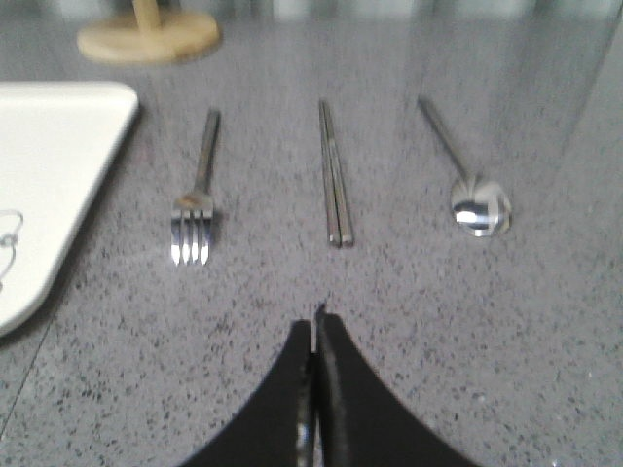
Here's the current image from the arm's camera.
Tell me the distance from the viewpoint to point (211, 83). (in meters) 0.44 m
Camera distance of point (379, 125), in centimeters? 39 cm
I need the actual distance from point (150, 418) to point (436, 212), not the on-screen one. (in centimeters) 20 cm
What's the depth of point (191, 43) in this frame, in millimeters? 487 mm
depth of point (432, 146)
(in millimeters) 365 mm
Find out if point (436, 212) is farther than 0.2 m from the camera yes
